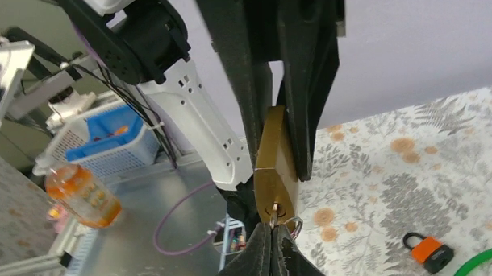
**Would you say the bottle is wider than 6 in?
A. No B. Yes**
A

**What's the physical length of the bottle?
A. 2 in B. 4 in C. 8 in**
C

